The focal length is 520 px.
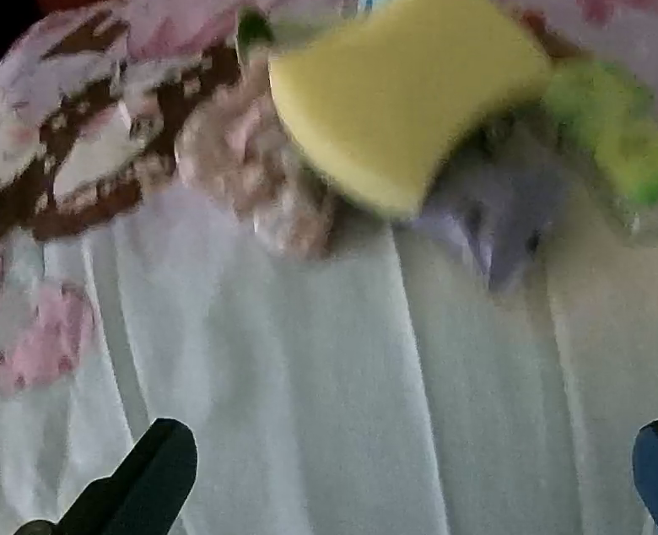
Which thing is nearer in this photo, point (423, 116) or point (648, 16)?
point (423, 116)

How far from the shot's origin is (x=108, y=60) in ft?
1.25

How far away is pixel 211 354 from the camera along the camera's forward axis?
0.650ft

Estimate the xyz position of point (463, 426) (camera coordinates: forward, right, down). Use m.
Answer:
(0.162, 0.043, 0.053)

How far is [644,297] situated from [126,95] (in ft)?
1.12

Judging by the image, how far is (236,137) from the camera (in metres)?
0.21

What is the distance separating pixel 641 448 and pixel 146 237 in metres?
0.23

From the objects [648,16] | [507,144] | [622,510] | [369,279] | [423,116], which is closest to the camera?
[622,510]

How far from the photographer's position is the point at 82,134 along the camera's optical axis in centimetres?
31.8

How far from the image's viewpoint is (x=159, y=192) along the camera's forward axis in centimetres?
26.5

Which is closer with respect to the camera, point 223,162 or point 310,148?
point 310,148

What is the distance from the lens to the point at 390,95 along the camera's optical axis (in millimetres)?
172

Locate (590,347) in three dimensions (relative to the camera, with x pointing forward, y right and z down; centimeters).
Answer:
(16.9, 9.4, 2.9)

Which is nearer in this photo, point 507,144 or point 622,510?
point 622,510

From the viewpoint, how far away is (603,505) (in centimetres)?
13.4

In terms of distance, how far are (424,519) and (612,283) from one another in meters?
0.12

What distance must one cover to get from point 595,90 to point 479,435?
18.2 cm

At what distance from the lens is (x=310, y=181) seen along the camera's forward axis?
8.28 inches

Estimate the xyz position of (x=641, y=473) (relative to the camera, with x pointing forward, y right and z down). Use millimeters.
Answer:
(91, 66, 45)

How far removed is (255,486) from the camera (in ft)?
0.53

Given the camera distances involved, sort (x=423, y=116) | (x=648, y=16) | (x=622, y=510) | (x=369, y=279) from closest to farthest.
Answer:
1. (x=622, y=510)
2. (x=423, y=116)
3. (x=369, y=279)
4. (x=648, y=16)

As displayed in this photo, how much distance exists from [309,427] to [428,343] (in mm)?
52

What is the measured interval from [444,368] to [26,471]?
0.587ft
